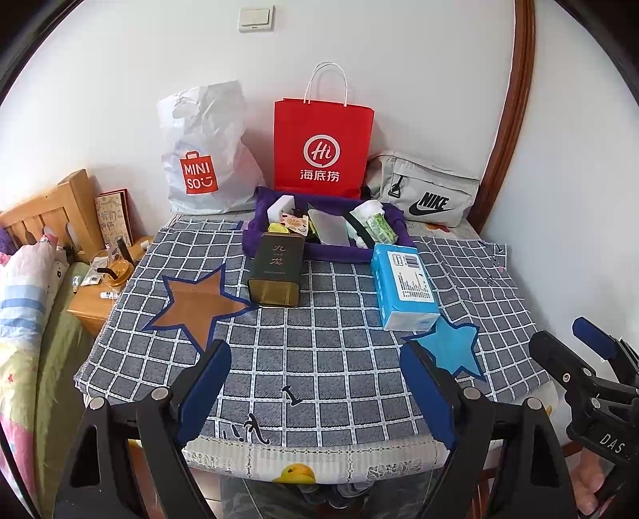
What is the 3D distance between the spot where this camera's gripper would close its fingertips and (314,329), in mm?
254

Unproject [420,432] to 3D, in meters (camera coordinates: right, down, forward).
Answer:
(0.143, 0.212, 0.265)

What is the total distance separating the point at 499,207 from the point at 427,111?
424 mm

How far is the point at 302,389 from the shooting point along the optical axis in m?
0.308

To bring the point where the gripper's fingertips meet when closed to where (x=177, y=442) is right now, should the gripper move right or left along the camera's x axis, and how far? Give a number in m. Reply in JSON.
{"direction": "left", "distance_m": 0.042}

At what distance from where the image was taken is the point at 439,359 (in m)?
0.351

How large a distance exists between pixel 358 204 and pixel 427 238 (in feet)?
0.668

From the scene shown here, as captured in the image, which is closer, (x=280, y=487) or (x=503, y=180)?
(x=280, y=487)

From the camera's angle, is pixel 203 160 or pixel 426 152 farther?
pixel 426 152

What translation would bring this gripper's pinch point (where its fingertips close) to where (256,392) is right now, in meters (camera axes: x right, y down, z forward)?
(-0.079, 0.118, 0.166)

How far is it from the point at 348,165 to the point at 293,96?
0.822ft

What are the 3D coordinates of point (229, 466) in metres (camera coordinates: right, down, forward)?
(-0.106, 0.233, 0.223)

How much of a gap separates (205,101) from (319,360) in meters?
0.510

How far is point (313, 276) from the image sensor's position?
46.0 cm

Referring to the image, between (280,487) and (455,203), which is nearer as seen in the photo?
(280,487)

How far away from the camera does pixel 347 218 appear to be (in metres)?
0.539

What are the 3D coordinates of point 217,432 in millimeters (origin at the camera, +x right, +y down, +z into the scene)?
(-124, 197, 249)

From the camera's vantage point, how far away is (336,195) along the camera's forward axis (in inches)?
24.44

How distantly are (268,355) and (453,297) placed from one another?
0.372m

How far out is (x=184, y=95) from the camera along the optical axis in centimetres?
33.5

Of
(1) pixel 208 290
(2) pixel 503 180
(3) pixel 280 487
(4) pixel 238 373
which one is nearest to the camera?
(3) pixel 280 487

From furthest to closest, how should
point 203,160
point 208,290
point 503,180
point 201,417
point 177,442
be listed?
point 503,180
point 203,160
point 208,290
point 201,417
point 177,442

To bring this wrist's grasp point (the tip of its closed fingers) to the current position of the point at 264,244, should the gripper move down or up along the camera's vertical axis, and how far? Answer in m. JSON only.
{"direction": "up", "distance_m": 0.091}

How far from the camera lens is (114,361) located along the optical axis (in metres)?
0.273

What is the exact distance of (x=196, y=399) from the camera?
0.073 meters

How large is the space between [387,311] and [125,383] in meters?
0.420

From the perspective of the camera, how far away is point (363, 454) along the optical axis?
9.84 inches
